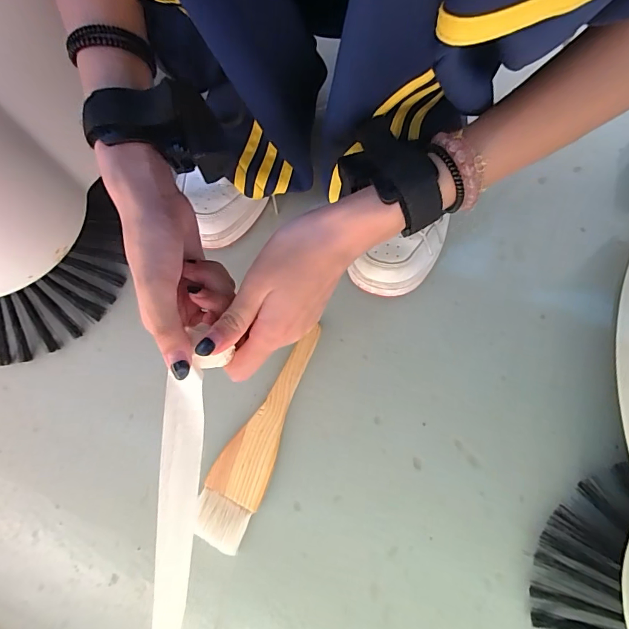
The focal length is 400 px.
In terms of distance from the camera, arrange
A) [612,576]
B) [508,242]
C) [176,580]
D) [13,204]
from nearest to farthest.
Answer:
1. [176,580]
2. [612,576]
3. [13,204]
4. [508,242]

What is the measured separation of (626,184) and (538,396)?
0.282 m

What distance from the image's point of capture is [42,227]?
0.340 m

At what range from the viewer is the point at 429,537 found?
0.322m

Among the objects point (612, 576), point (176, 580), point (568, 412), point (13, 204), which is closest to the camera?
point (176, 580)

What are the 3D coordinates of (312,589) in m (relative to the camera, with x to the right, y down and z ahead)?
(-0.001, 0.218, 0.314)

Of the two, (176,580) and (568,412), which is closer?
(176,580)

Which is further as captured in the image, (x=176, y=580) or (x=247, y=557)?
(x=247, y=557)

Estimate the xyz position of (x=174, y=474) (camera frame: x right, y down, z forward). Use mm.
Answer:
(-86, 98, 243)

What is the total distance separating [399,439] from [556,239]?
0.265 meters

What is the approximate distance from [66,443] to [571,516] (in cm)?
43.1

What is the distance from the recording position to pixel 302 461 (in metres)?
0.349

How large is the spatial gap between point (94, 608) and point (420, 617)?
10.06 inches

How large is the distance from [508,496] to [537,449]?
4.8 cm

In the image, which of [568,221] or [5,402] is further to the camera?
[568,221]

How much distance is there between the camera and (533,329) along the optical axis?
14.93 inches

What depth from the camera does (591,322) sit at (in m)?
0.379

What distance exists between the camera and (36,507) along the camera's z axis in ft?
1.108

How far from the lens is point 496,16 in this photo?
13.7 centimetres

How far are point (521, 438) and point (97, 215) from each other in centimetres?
44.2

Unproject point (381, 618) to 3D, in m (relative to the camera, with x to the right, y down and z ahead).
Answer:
(0.052, 0.234, 0.307)

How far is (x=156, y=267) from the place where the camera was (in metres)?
0.237

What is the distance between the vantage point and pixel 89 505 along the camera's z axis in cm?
33.9
